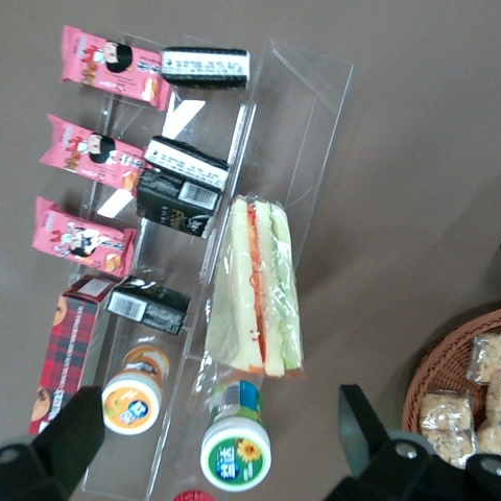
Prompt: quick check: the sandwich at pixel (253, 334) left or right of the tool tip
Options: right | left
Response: right

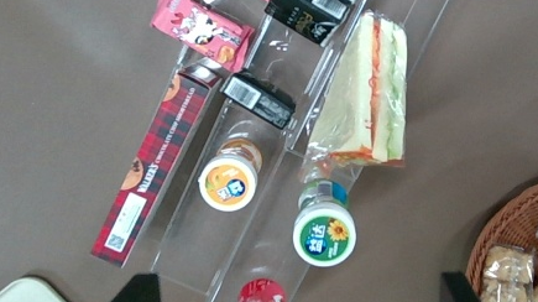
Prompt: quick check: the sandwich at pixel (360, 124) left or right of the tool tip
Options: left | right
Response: right

